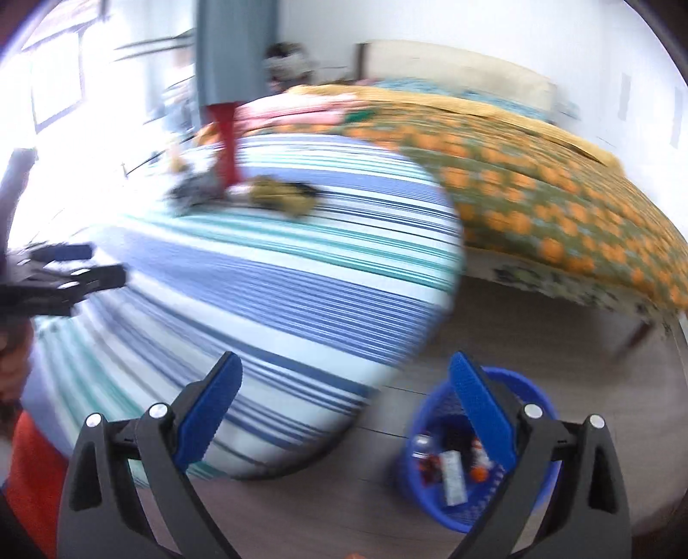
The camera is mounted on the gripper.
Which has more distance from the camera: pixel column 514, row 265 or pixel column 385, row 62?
Pixel column 385, row 62.
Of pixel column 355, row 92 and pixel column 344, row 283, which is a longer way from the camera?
Pixel column 355, row 92.
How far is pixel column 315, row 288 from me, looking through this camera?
Around 182 millimeters.
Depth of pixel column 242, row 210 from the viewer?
Around 267 millimeters.
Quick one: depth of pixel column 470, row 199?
Around 435 millimeters.
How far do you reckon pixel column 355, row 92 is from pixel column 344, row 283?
Around 1170 millimeters.
